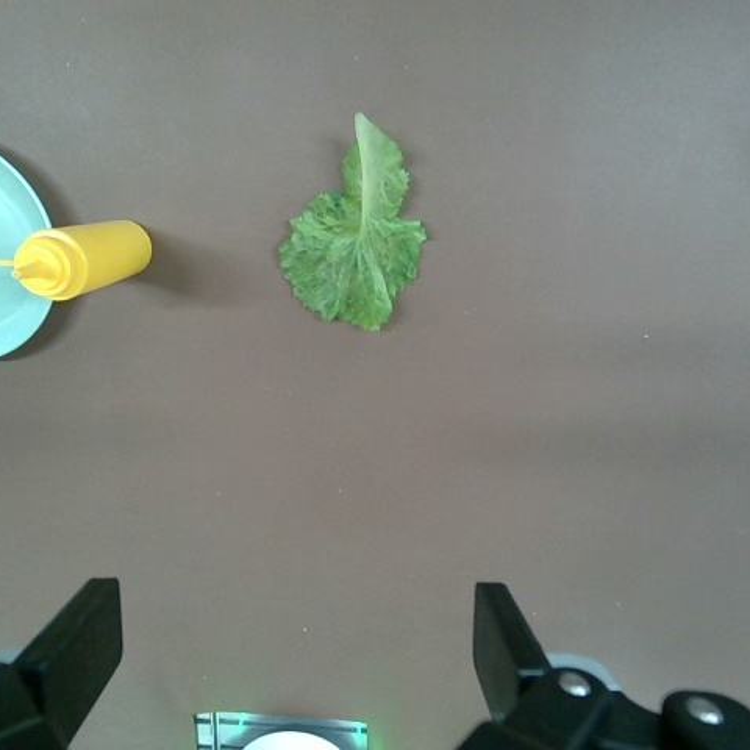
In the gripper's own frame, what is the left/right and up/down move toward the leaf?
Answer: right 2.1 centimetres; up 12.4 centimetres
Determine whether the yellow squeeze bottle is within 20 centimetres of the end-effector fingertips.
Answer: no
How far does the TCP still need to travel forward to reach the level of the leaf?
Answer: 36.8 centimetres
